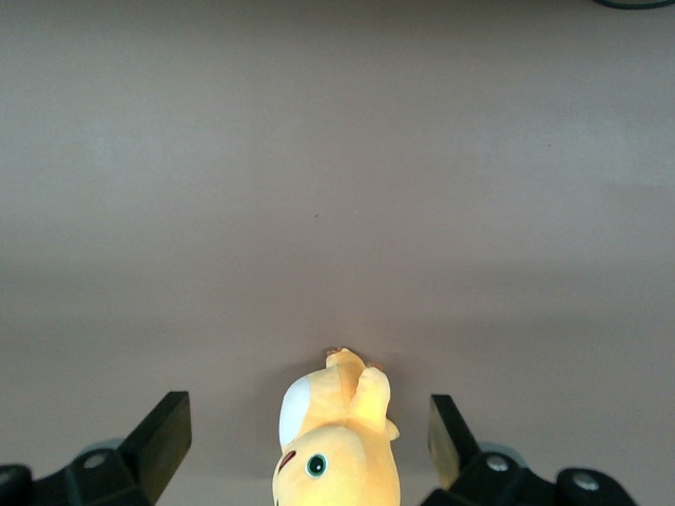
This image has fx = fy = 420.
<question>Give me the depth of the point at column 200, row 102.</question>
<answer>51.0 cm</answer>
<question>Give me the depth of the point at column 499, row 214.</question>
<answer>52.2 cm</answer>
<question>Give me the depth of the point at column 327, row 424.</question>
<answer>47.9 cm</answer>
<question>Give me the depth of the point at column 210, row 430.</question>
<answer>56.3 cm</answer>
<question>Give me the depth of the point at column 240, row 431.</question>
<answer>56.2 cm</answer>
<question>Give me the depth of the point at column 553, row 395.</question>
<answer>55.6 cm</answer>
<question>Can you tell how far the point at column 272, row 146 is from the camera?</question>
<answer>51.4 cm</answer>
